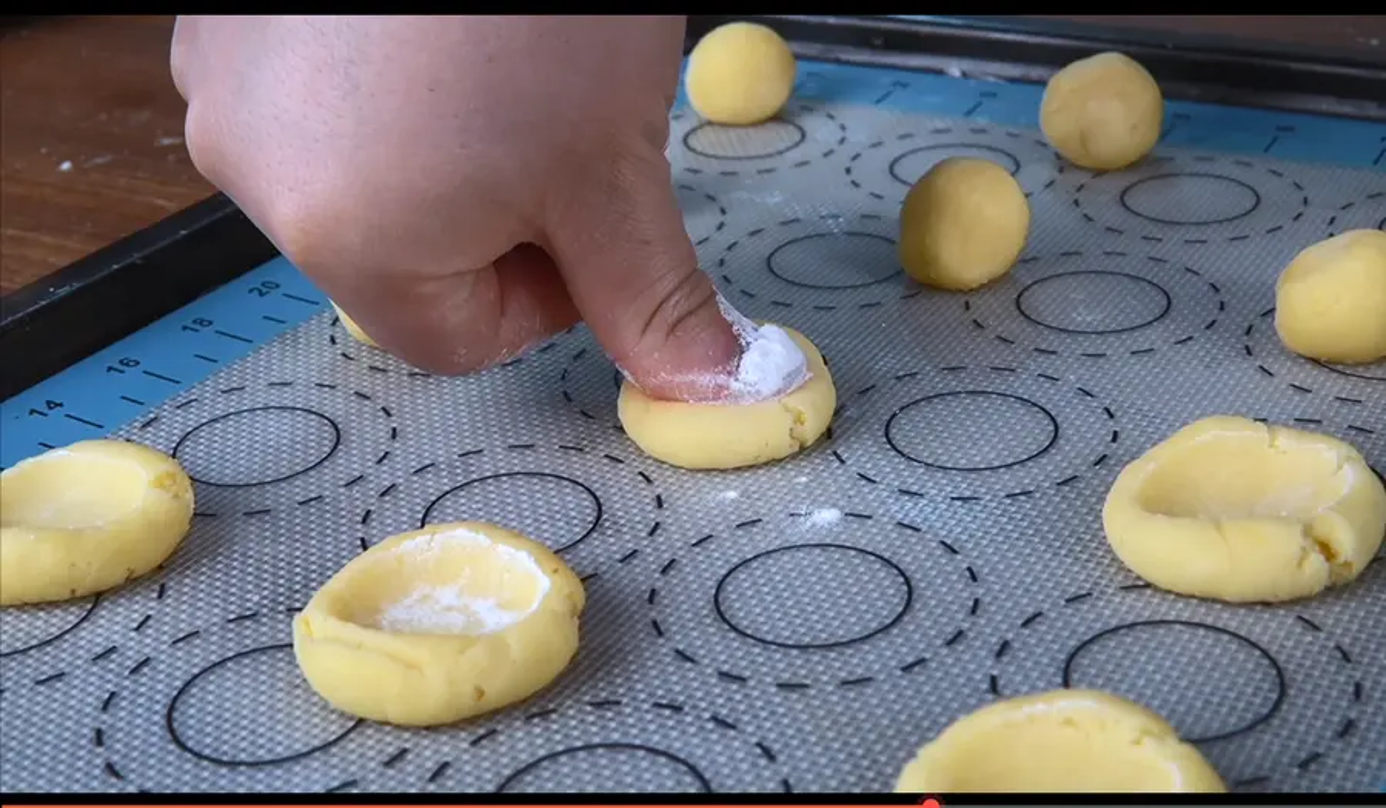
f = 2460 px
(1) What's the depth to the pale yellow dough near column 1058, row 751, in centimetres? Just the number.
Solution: 37.0
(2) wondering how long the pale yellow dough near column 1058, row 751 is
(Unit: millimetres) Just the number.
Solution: 44
